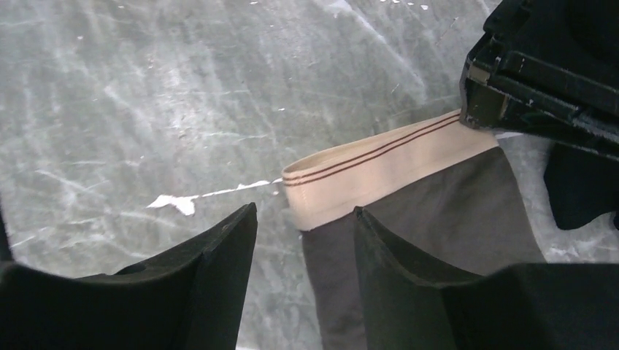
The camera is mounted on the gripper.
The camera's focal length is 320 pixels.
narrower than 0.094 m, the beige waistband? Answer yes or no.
Yes.
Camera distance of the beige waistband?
0.195 m from the camera.
